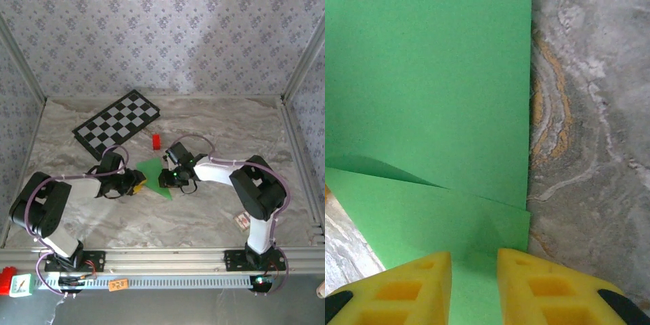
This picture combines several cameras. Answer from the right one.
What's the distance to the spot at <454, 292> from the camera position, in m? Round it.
0.11 m
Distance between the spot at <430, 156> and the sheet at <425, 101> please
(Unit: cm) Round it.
2 cm
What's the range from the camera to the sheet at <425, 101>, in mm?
96 mm
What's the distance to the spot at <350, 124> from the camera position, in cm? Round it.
11 cm
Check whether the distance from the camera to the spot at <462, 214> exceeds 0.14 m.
no
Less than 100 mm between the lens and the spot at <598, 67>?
yes
